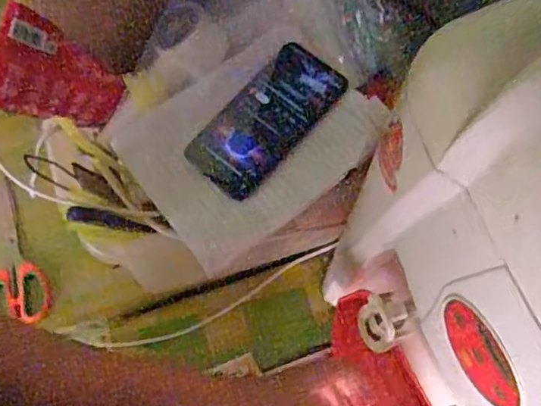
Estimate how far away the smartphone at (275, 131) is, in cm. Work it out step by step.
Edge pixels: (323, 61), (211, 181)
True span parallel to the image plane ≈ 15.2 cm
Span in the image = √((323 − 211)² + (181 − 61)²) = 164 px
Focal length ≈ 560 px
Depth = focal length × true span / span in the image = 560 × 15.2 / 164 = 51.9 cm
